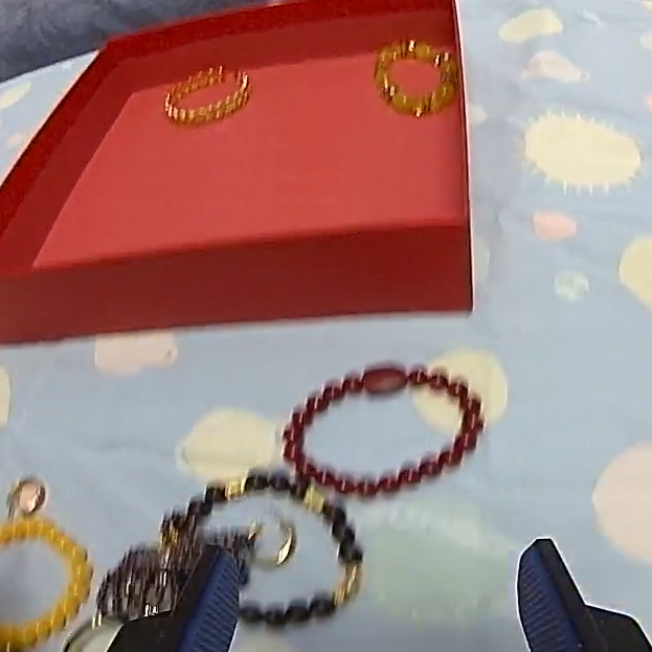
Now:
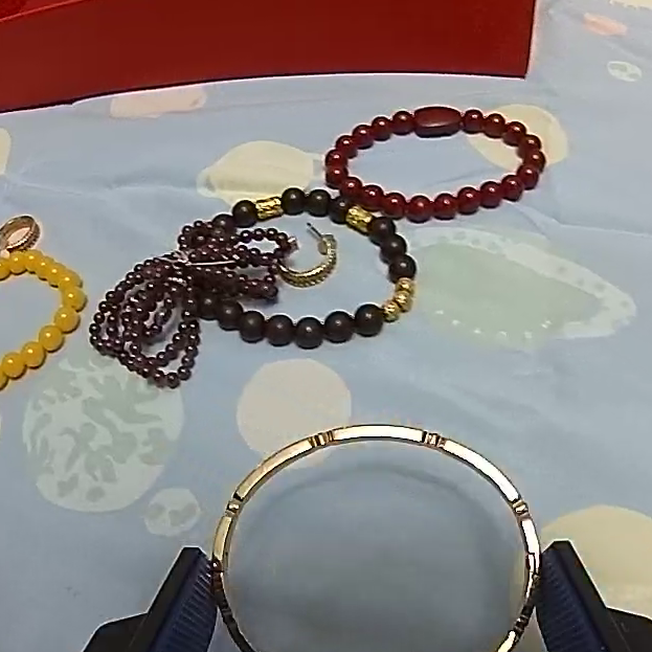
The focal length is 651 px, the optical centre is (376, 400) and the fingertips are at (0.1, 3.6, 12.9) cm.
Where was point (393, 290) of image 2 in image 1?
[343, 576]
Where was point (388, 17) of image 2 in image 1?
[333, 276]
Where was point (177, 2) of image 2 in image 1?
[136, 271]
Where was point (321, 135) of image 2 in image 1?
[280, 403]
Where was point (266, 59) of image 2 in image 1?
[229, 307]
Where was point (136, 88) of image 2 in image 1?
[115, 331]
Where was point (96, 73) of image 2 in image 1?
[77, 319]
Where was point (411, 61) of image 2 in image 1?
[363, 305]
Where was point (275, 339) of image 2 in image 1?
[248, 622]
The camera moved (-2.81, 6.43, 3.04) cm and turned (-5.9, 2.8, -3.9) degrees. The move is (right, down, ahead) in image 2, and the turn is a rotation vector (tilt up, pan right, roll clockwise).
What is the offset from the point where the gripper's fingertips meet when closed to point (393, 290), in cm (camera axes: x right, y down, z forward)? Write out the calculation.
In image 1: (343, 576)
Lens distortion: small
Corrected for the turn = (343, 576) rotated by (5.9, -2.8, 3.9) degrees = (303, 503)
Disparity in y = 503 - 290 = 213 px
Pixels from centre = 503 - 400 = 103 px
Depth = (focal length × move down - pixels from centre × move ahead) / disparity = (651 × 6.43 - 103 × 3.04) / 213 = (4185.93 - 313.12) / 213 = 3872.81 / 213 = 18.2 cm
Right of the camera = (x - centre x) × depth / focal length = (393 - 376) × 18.2 / 651 = 0.5 cm
Down from the camera = (y - centre y) × depth / focal length = (290 - 400) × 18.2 / 651 = -3.1 cm
From the fingertips = (right, down, depth) - fingertips = (0.5, -3.1, 18.2) - (0.1, 3.6, 12.9) = (0.4, -6.7, 5.3) cm
Between the fingers? no
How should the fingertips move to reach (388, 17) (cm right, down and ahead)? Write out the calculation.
In image 1: (333, 276)
Lens distortion: too large to triangulate
Estimated depth ≈ 20.2 cm
Right of the camera ≈ 0.4 cm
Down from the camera ≈ -13.6 cm
From the fingertips = (right, down, depth) - fingertips = (0.4, -13.6, 20.2) - (0.1, 3.6, 12.9) = (0.3, -17.2, 7.3) cm
Between the fingers? no
